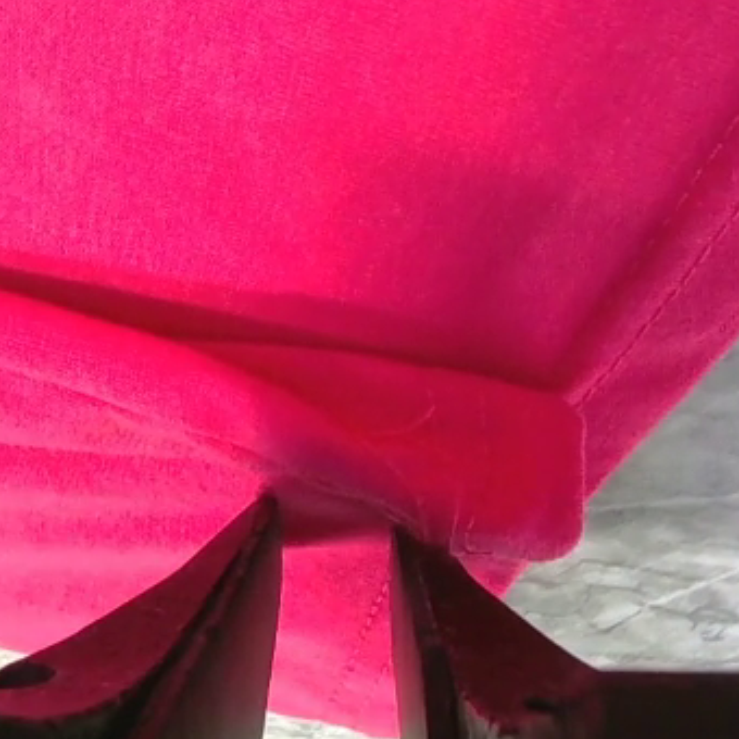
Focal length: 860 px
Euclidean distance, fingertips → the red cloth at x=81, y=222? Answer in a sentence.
The red cloth at x=81, y=222 lies roughly 66 mm from the fingertips.
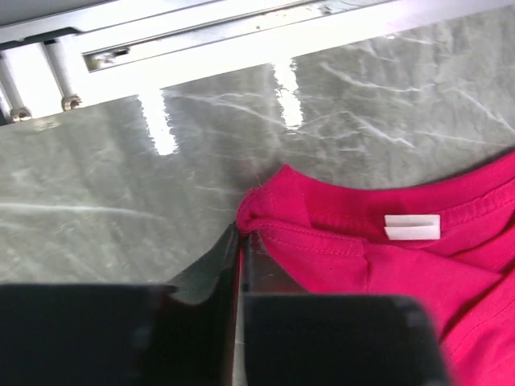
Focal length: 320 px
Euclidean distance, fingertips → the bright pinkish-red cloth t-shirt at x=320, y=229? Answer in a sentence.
The bright pinkish-red cloth t-shirt at x=320, y=229 lies roughly 49 mm from the fingertips.
